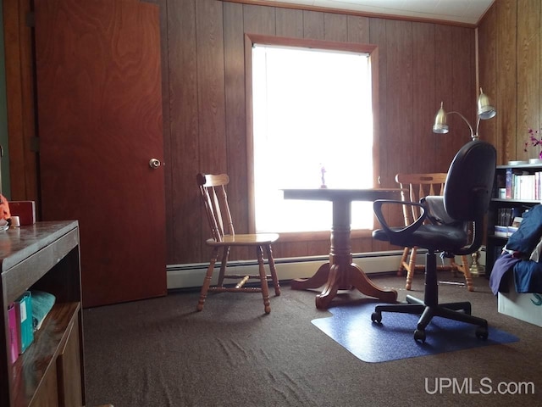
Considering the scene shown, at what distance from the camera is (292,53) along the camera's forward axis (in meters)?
3.37

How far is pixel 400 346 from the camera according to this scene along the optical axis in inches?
74.7

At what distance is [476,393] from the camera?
146 cm

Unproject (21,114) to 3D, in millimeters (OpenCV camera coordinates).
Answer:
(-1534, -544, 2543)

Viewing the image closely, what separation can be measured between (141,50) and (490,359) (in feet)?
8.73

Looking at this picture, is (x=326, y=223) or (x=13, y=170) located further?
(x=326, y=223)

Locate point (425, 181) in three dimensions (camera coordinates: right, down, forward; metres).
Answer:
(1.24, -0.18, 3.31)

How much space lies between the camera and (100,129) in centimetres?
267

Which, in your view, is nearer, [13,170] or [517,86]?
[13,170]

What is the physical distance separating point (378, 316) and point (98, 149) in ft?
6.54

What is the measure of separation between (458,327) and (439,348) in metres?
0.34

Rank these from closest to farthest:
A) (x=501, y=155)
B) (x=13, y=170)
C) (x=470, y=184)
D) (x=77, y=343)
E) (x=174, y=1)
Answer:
1. (x=77, y=343)
2. (x=470, y=184)
3. (x=13, y=170)
4. (x=174, y=1)
5. (x=501, y=155)

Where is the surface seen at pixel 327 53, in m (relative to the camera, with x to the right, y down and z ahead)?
(0.47, -1.25, 3.45)

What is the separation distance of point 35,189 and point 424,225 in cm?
237

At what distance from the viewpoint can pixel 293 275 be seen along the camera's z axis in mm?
3309

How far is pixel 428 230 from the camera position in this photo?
218 centimetres

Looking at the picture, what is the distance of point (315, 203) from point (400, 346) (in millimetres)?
1699

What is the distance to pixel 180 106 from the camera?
3074 millimetres

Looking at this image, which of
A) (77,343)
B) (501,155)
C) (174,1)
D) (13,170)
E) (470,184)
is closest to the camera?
(77,343)

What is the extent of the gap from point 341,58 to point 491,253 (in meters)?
2.04

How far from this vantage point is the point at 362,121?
11.7ft

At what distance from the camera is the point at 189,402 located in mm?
1434

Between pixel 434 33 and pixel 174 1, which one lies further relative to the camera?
pixel 434 33
